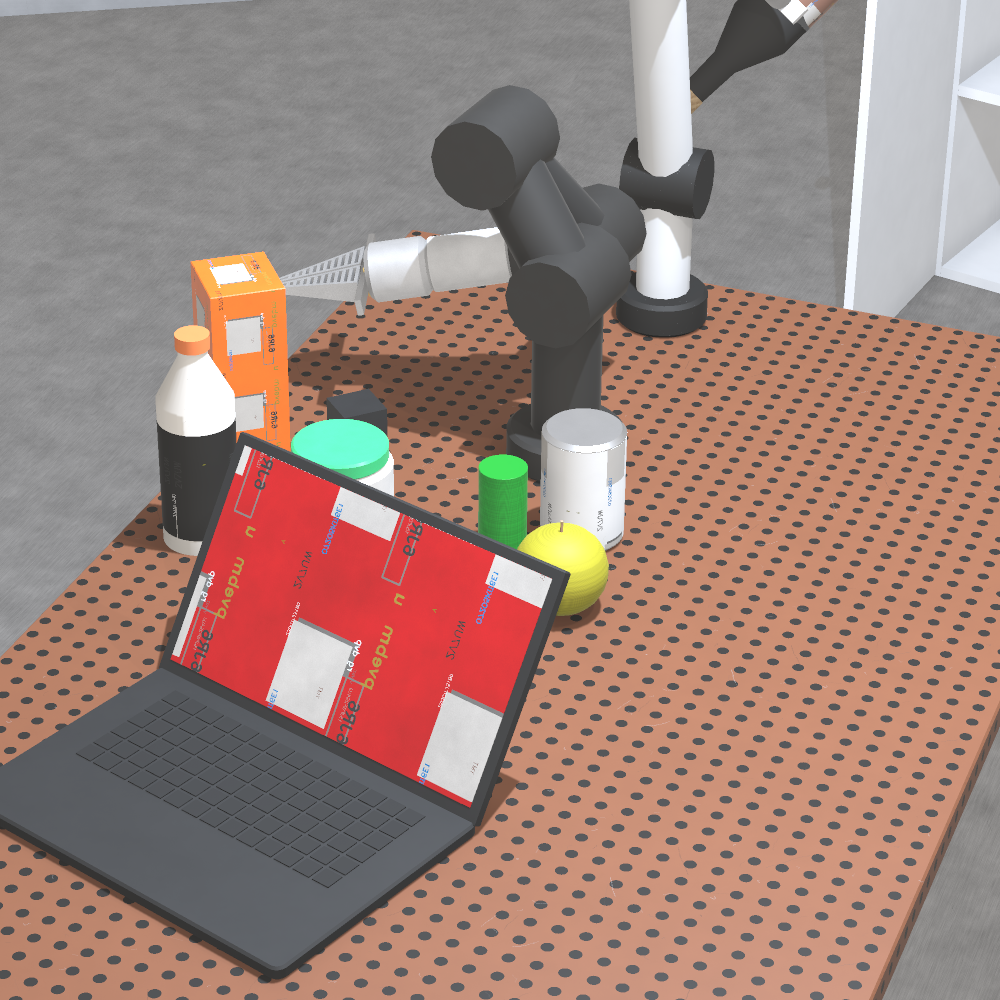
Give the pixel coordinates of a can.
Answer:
(584, 472)

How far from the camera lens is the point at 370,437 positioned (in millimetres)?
2474

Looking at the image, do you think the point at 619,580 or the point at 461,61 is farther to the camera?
the point at 461,61

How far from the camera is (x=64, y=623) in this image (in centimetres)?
249.4

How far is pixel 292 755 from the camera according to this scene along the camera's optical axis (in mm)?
2315

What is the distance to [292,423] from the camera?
2.788 metres

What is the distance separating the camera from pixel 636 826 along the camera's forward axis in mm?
2261

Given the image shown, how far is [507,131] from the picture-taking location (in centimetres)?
256.3

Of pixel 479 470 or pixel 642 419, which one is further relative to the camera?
pixel 642 419

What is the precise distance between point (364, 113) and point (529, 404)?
225.9 cm

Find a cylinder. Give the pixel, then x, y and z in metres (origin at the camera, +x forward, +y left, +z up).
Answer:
(503, 499), at (2.550, -0.003, 0.000)

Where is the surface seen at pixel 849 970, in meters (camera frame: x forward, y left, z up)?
(2.119, -0.250, -0.336)

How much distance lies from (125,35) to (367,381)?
2508 mm

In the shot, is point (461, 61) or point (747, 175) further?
point (461, 61)

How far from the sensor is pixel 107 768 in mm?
2297

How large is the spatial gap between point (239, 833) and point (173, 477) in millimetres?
429

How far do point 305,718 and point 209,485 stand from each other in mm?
301

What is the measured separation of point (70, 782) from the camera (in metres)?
2.283

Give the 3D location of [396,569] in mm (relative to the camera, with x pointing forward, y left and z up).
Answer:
(2305, 80, -54)
